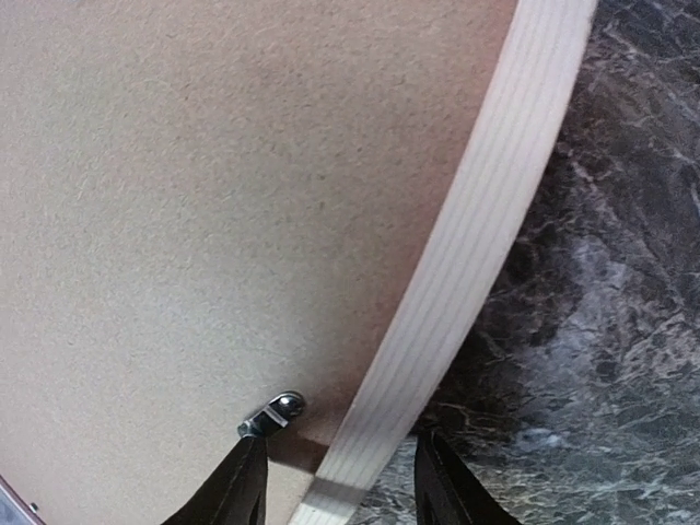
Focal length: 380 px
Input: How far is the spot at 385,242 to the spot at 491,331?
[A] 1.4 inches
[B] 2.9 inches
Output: [A]
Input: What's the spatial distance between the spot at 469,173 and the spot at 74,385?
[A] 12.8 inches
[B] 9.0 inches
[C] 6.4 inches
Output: [C]
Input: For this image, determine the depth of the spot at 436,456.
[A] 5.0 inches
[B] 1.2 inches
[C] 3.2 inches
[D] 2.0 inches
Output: [C]
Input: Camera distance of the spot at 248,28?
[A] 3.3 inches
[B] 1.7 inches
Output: [A]
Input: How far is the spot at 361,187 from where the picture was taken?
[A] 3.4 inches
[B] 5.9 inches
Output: [A]
